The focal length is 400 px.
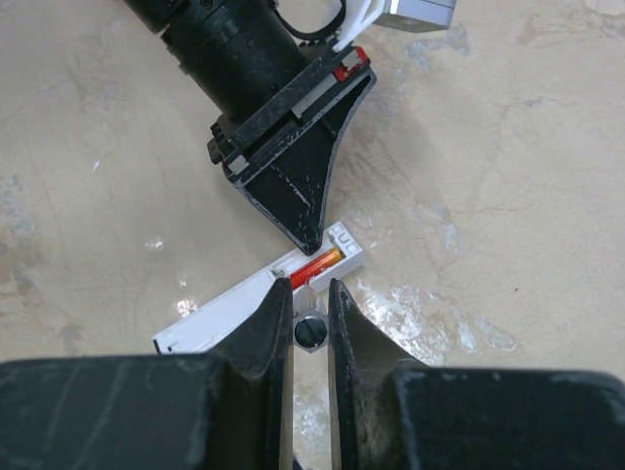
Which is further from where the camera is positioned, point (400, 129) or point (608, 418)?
point (400, 129)

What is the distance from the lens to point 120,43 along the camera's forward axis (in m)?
0.348

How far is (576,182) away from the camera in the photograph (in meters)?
0.298

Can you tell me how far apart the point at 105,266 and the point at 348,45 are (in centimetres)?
23.2

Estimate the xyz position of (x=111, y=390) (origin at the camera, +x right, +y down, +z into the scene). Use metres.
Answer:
(-0.017, 0.013, 0.033)

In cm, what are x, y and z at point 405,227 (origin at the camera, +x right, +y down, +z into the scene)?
(6.9, -0.5, 29.4)

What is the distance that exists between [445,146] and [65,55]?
1.097ft

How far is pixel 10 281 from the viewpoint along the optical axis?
0.297 m

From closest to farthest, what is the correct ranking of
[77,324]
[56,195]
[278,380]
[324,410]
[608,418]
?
[608,418] < [278,380] < [324,410] < [77,324] < [56,195]

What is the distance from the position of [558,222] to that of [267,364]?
0.292 meters

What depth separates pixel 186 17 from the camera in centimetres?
18.5

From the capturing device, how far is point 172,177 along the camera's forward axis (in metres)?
0.313

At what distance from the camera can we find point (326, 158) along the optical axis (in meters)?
0.234

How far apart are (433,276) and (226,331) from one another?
0.149 meters

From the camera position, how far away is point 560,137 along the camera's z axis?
1.008 feet

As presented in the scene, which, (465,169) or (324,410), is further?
(465,169)

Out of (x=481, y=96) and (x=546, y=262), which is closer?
(x=546, y=262)

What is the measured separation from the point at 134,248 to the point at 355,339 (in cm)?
25.6

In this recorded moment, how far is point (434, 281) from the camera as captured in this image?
0.283 meters

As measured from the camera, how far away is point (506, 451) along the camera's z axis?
2.9 centimetres

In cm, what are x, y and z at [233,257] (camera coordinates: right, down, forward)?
(-5.8, 1.7, 29.5)

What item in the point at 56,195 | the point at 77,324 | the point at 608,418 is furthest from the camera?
the point at 56,195

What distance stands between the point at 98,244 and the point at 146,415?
30.9 cm
